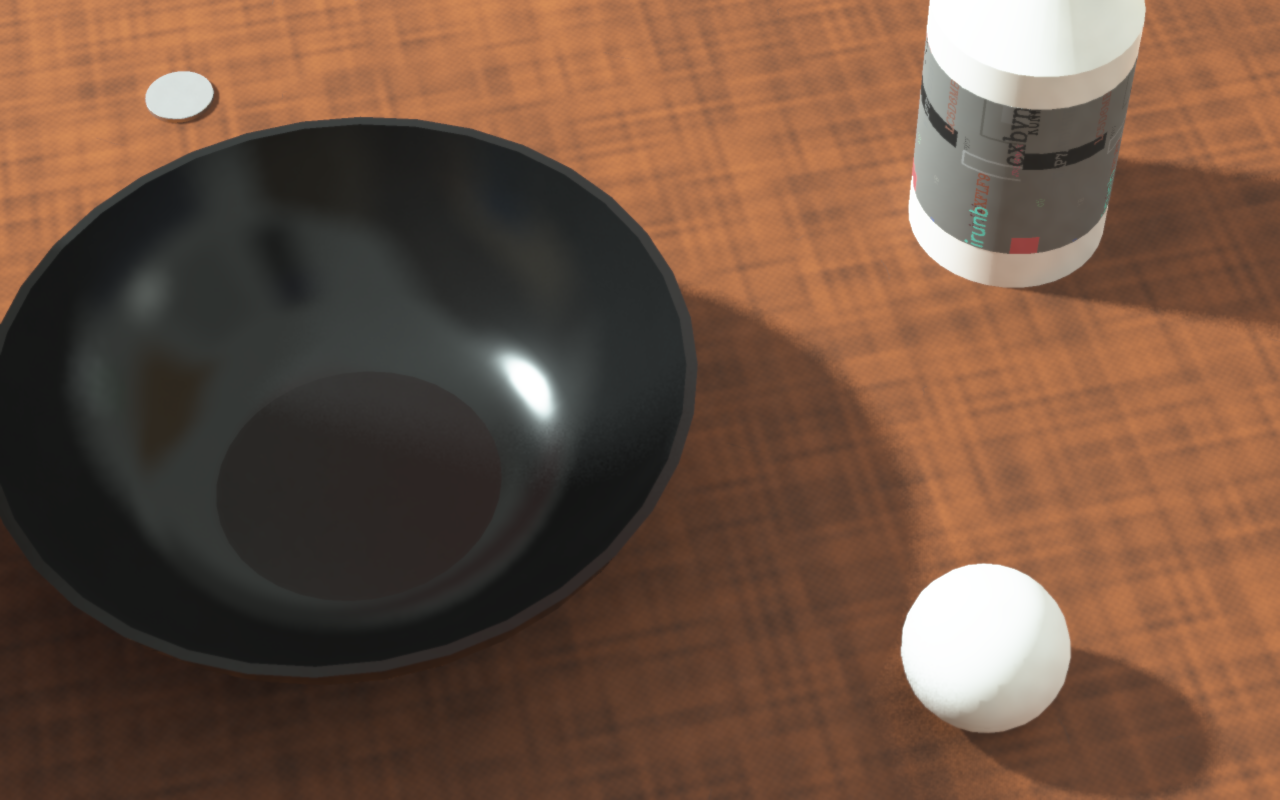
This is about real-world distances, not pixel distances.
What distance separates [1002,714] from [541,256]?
0.626 ft

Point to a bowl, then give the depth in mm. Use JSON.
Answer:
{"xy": [341, 399], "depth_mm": 703}

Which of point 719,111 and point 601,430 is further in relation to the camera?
point 719,111

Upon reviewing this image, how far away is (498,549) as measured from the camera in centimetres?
66.9

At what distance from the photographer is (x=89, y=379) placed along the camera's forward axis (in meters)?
0.680

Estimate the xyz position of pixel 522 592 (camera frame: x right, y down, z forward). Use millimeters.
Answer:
(-31, 51, 646)

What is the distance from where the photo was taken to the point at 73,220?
75.4cm

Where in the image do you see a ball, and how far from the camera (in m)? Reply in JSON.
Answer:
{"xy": [985, 648], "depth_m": 0.606}

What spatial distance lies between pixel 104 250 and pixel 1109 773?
30.9 cm

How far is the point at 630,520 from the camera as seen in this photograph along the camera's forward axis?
24.22 inches

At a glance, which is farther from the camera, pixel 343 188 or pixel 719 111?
pixel 719 111

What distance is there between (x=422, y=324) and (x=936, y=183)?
15.5cm

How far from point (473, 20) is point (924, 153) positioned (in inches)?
6.83

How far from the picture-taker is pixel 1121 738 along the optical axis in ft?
2.083

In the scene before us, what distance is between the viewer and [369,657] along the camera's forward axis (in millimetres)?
634

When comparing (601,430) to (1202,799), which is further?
(601,430)

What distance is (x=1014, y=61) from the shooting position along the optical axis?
663 mm

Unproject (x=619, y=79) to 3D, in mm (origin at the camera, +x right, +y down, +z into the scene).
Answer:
(-7, -103, 789)

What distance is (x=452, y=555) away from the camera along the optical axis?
669 millimetres
